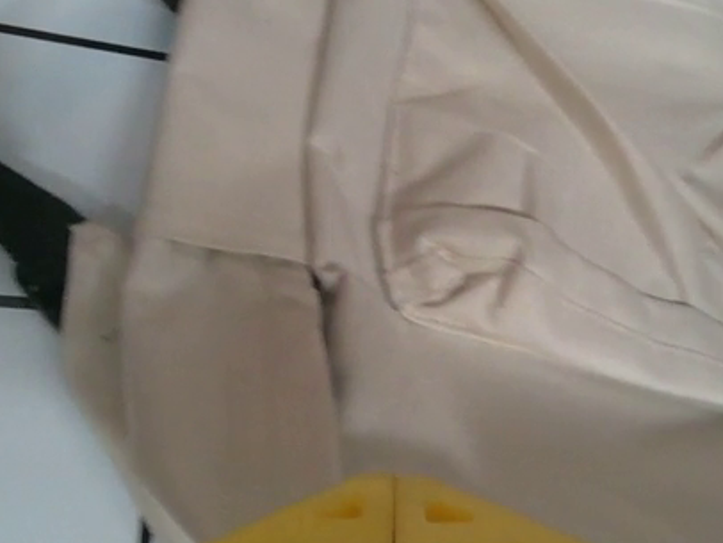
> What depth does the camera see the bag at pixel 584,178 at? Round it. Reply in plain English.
The bag at pixel 584,178 is at a depth of 27 cm.
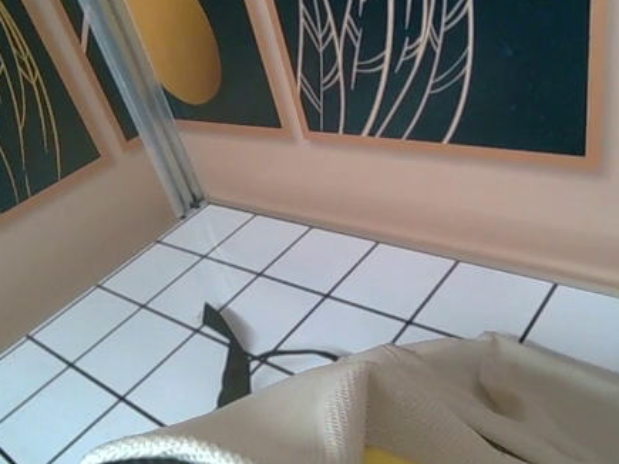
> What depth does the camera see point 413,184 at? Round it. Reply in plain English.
Point 413,184 is at a depth of 60 cm.
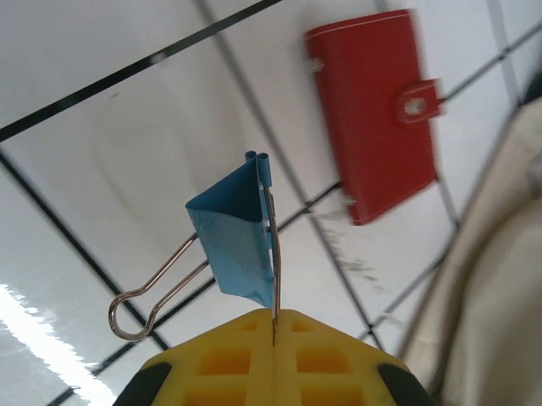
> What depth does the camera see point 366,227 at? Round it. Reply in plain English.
Point 366,227 is at a depth of 21 cm.
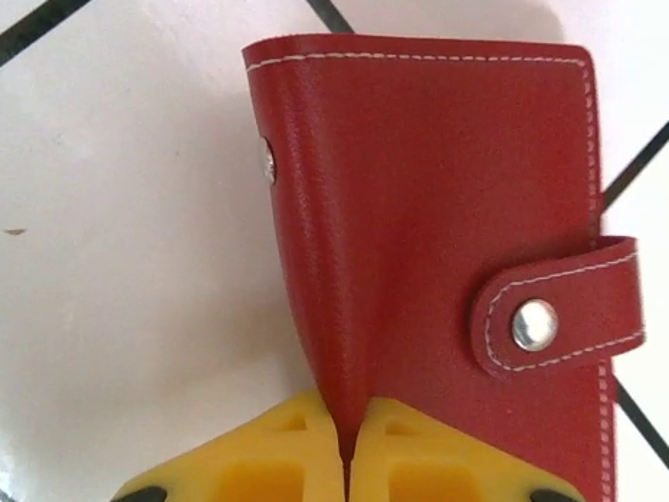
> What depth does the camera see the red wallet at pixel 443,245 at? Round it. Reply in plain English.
The red wallet at pixel 443,245 is at a depth of 10 cm.
